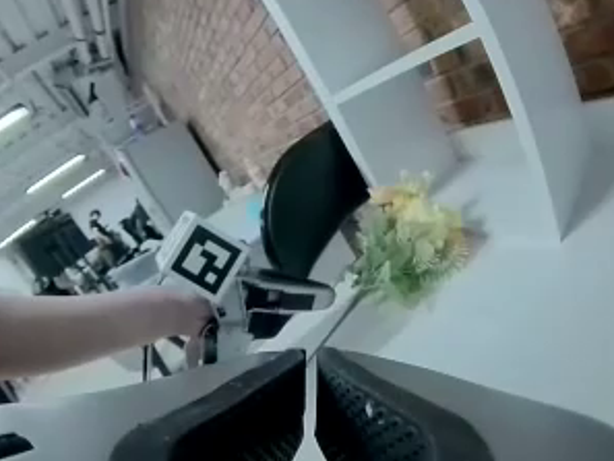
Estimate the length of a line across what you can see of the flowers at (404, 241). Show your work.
Actual size ≈ 15.2 cm
Endpoints: (359, 287), (443, 204)
Size in the image = √((443 - 359)² + (287 - 204)²) = 118 px
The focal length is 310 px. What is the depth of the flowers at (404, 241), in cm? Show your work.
Distance from the camera = focal length × actual size / size in the image = 310 × 15.2 / 118 = 39.9 cm
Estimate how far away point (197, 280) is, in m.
0.281
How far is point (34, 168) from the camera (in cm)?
306.8
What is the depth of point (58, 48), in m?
2.165
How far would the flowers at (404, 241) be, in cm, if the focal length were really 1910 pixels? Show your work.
Distance from the camera = focal length × actual size / size in the image = 1910 × 15.2 / 118 = 246.0 cm
